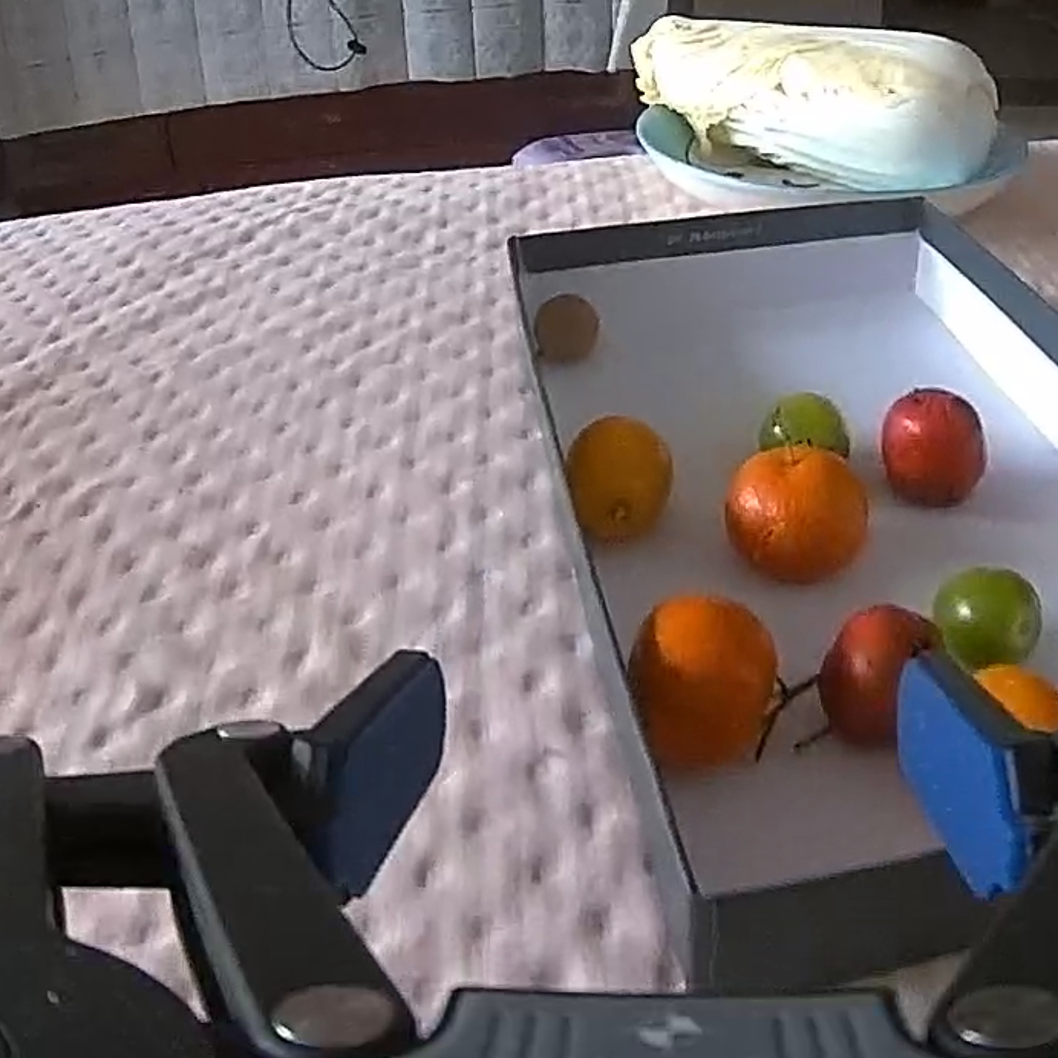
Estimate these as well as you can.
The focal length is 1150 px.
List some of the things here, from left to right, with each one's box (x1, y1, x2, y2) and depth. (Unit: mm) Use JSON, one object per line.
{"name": "orange fruit", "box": [565, 415, 674, 544], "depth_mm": 321}
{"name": "orange fruit", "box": [628, 596, 779, 772], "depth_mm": 240}
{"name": "light blue plate", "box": [635, 106, 1027, 216], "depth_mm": 508}
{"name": "orange fruit", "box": [724, 444, 870, 583], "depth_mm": 300}
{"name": "green lime", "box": [759, 392, 851, 458], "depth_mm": 344}
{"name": "red apple", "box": [816, 603, 939, 747], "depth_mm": 249}
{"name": "red apple", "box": [880, 387, 988, 507], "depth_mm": 329}
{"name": "green lime", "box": [932, 568, 1043, 672], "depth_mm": 271}

